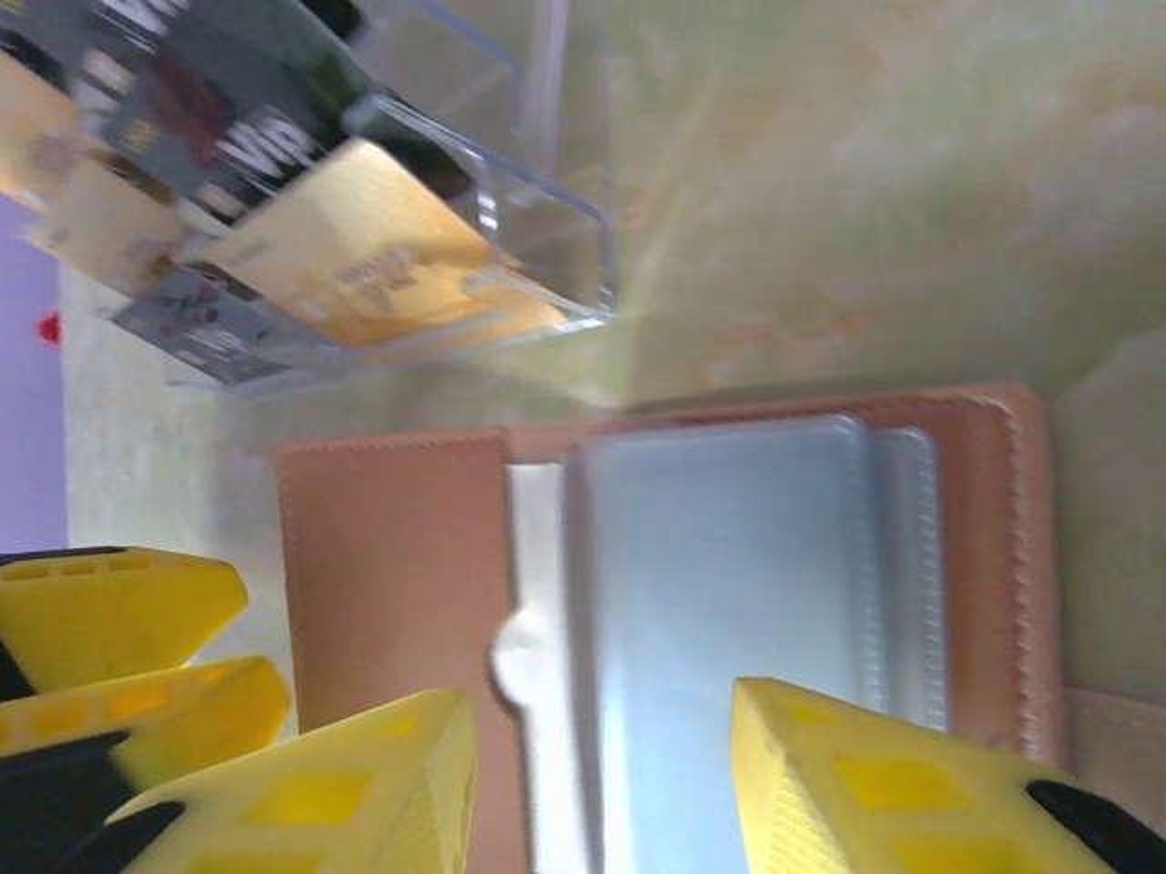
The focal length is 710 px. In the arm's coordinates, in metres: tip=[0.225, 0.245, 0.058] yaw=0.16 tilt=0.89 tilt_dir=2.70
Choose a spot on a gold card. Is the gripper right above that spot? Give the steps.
Gold card: at (374, 255)
Going straight down, the gripper lands at: (757, 656)
Offset right in the picture: about -0.076 m
Offset up in the picture: about 0.078 m
Picture right, in the arm's axes = (cos(yaw), sin(yaw)) = (cos(0.16), sin(0.16)) = (0.987, 0.159)
Picture up, in the arm's axes = (-sin(yaw), cos(yaw)) = (-0.159, 0.987)
Move = offset right * picture right + offset up * picture up = -0.076 * (0.987, 0.159) + 0.078 * (-0.159, 0.987) = (-0.087, 0.065) m
Goal = tip + move = (0.225, 0.245) + (-0.087, 0.065) = (0.138, 0.310) m
Length of the move = sqrt((-0.087)^2 + 0.065^2) = 0.109 m
Lined up (within 0.02 m)? 0.109 >= 0.02, so no
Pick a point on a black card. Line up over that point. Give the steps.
Black card: at (201, 110)
Going straight down, the gripper lands at: (757, 656)
Offset right in the picture: about -0.090 m
Offset up in the picture: about 0.107 m
Picture right, in the arm's axes = (cos(yaw), sin(yaw)) = (cos(0.16), sin(0.16)) = (0.987, 0.159)
Picture up, in the arm's axes = (-sin(yaw), cos(yaw)) = (-0.159, 0.987)
Move = offset right * picture right + offset up * picture up = -0.090 * (0.987, 0.159) + 0.107 * (-0.159, 0.987) = (-0.106, 0.091) m
Goal = tip + move = (0.225, 0.245) + (-0.106, 0.091) = (0.119, 0.336) m
Length of the move = sqrt((-0.106)^2 + 0.091^2) = 0.140 m
Lined up already (within 0.02 m)? 0.140 >= 0.02, so no
